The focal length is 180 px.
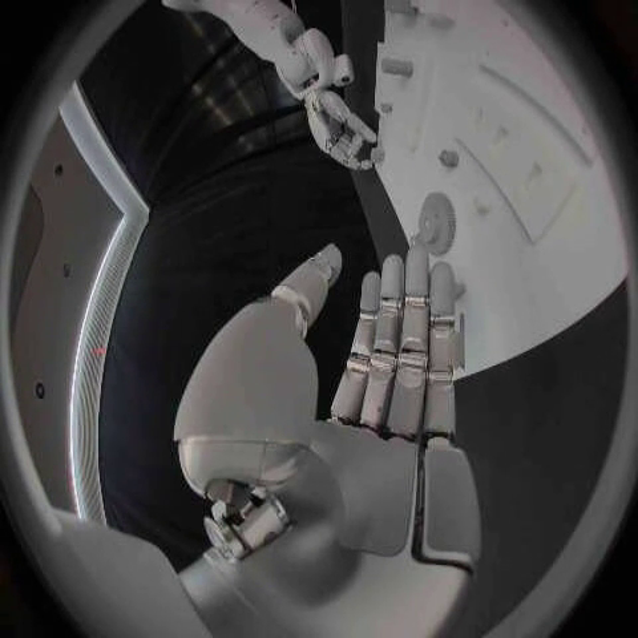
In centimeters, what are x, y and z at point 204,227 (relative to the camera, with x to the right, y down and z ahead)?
(-75.9, -46.6, 96.0)

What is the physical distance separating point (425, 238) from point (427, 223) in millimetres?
15

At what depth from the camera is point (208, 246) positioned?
0.89 metres

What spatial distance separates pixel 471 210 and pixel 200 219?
1387 mm

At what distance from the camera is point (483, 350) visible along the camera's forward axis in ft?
0.47

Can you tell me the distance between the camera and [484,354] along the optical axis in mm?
142

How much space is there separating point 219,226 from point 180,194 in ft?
2.64

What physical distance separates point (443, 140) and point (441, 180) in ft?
0.12

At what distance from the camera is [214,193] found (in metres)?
1.11

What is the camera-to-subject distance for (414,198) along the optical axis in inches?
9.32

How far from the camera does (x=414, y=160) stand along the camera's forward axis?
0.20m

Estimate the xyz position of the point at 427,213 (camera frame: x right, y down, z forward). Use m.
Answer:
(0.127, -0.103, 0.185)

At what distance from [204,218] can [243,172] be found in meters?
0.48

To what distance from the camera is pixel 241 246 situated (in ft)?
2.84

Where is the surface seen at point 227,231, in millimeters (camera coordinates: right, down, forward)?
(-548, -403, 921)

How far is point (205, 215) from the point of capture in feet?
3.31

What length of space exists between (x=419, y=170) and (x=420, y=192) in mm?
25

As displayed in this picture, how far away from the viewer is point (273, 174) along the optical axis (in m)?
1.14
